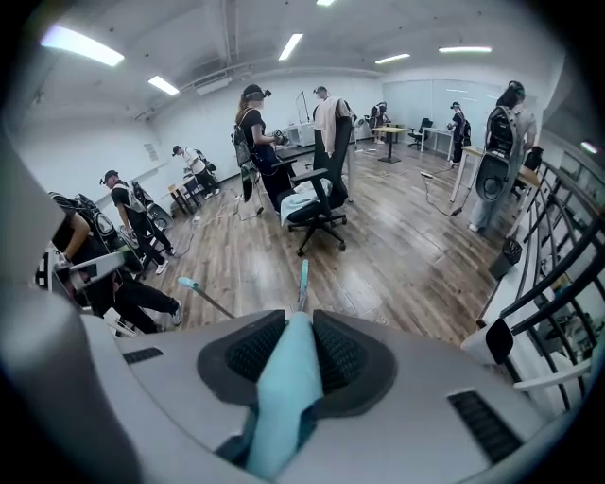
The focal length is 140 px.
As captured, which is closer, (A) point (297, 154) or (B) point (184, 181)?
(A) point (297, 154)

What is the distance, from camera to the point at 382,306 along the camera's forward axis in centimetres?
85.9

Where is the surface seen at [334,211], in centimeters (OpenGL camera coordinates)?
(42.1, 37.7, -177.0)

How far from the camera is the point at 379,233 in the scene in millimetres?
1328

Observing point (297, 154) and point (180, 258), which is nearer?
point (297, 154)

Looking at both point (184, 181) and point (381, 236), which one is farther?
point (184, 181)

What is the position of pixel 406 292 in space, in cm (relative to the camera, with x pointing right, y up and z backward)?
(76.6, -37.7, -87.4)

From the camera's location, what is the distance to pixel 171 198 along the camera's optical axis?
3.311 metres

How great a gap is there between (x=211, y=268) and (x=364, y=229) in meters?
1.780

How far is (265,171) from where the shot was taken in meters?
1.408

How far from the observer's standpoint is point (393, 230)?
1.317 m

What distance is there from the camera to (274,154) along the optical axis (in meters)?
1.342

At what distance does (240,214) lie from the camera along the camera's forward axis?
230.4cm

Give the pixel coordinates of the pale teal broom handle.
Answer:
[281, 402]

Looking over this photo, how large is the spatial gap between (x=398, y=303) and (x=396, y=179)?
2.193 metres

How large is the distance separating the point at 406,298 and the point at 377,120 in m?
5.514

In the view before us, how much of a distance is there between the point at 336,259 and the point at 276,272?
1.805 feet

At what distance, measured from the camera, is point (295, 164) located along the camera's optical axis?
12.475 feet
